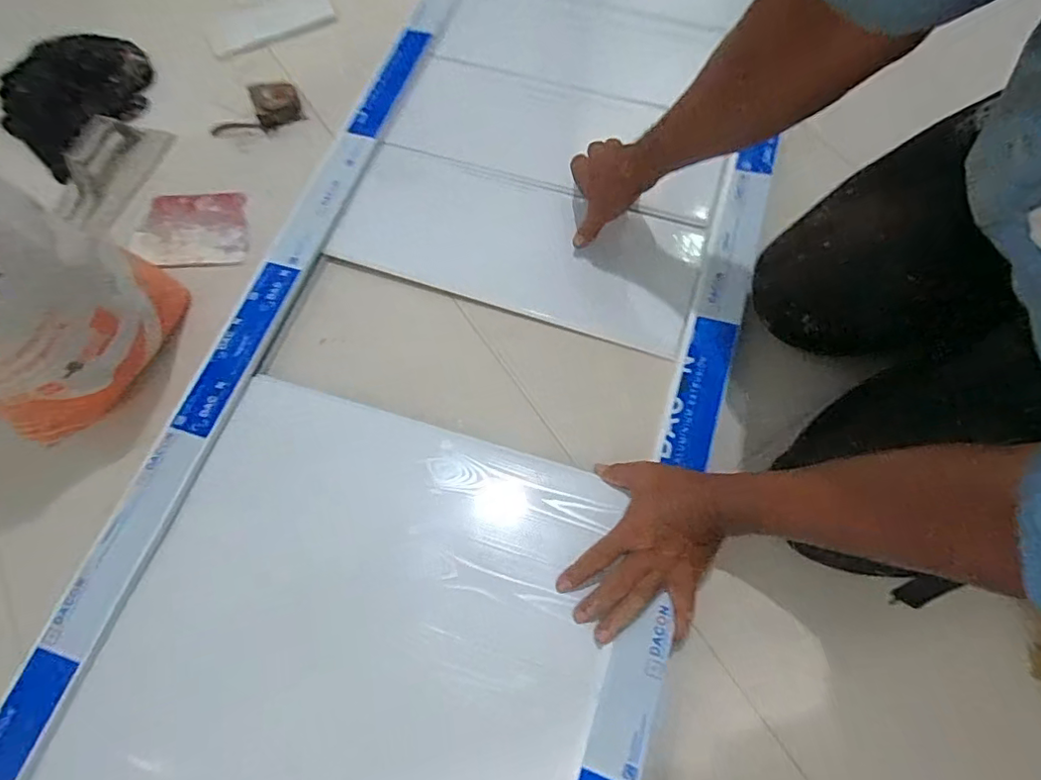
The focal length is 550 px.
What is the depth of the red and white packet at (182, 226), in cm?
79.4
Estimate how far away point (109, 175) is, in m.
0.78
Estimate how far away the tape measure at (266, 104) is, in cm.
85.5
